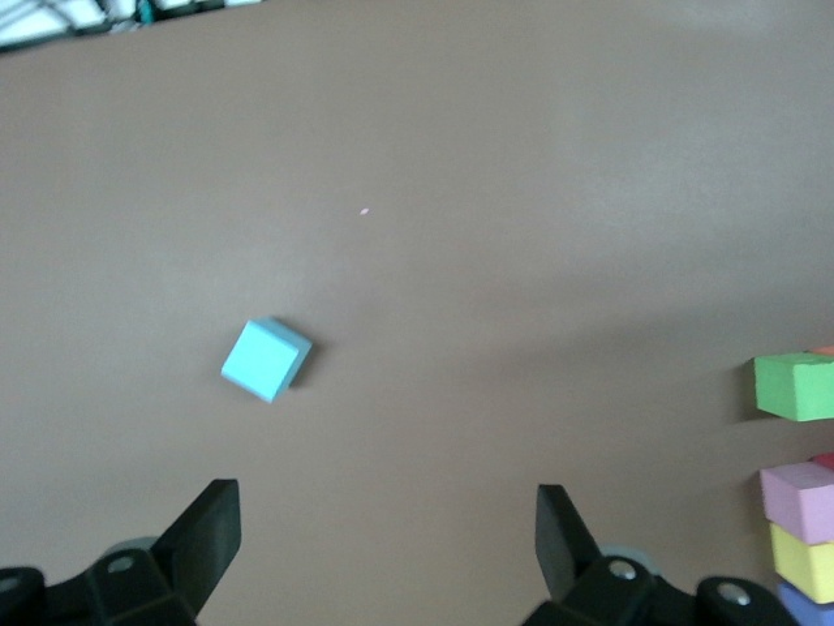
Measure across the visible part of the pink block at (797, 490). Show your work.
Physical size ≈ 7.9 cm
Opposite edges: (797, 463), (797, 536)
Size in pixels = 536 − 463 = 73 px
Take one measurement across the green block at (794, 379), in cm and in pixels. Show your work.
Physical size ≈ 7.1 cm
Opposite edges: (794, 354), (794, 420)
Size in pixels = 420 − 354 = 66 px
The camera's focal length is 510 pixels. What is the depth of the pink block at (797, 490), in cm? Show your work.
Distance from the camera = focal length × physical size / size in pixels = 510 × 7.9 / 73 = 55.2 cm
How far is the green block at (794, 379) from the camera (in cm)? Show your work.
Distance from the camera = focal length × physical size / size in pixels = 510 × 7.1 / 66 = 54.9 cm
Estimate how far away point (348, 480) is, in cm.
57.4
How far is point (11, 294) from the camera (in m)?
0.557
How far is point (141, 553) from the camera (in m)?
0.109
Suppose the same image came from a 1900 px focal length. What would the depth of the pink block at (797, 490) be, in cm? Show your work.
Distance from the camera = focal length × physical size / size in pixels = 1900 × 7.9 / 73 = 205.6 cm
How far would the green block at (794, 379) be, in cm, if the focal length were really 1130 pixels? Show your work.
Distance from the camera = focal length × physical size / size in pixels = 1130 × 7.1 / 66 = 121.6 cm
